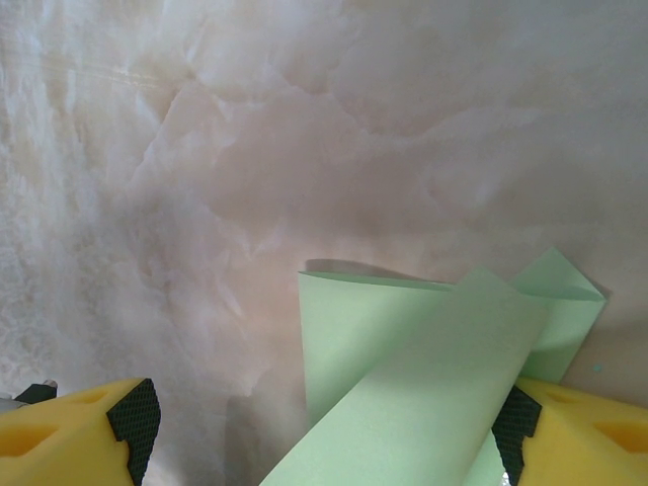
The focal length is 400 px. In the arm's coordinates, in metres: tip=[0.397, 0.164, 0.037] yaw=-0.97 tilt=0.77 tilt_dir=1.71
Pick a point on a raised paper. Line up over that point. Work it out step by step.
Raised paper: pixel (425, 376)
Spot straight below the gripper: (356, 379)
Gap right in the image ≈ 0.017 m
Gap up in the image ≈ 0.005 m
Image right, in the arm's axes = (cos(yaw), sin(yaw)) = (cos(-0.97), sin(-0.97)) = (0.565, -0.825)
Image up, in the arm's axes = (-sin(yaw), cos(yaw)) = (0.825, 0.565)
Move = gap right * image right + gap up * image up = 0.017 * (0.565, -0.825) + 0.005 * (0.825, 0.565) = (0.014, -0.011) m
New position = tip + move = (0.397, 0.164) + (0.014, -0.011) = (0.411, 0.153) m
Length of the move = sqrt(0.014^2 + (-0.011)^2) = 0.018 m
Lined up to begin with (within 0.02 m)? 0.018 < 0.02, so yes
